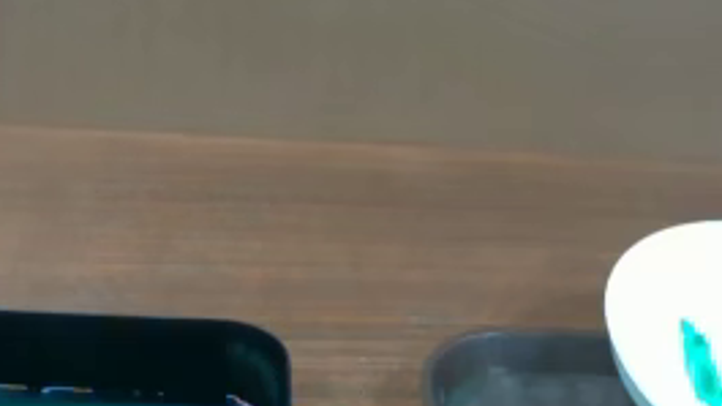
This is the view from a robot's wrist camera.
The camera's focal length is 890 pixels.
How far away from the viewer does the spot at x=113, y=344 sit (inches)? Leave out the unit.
14
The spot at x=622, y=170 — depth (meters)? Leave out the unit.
0.63
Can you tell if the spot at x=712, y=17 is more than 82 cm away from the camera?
no
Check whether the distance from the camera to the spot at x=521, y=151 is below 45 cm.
no
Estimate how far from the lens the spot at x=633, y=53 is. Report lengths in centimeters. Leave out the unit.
61
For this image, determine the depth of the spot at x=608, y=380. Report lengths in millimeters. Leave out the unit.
410
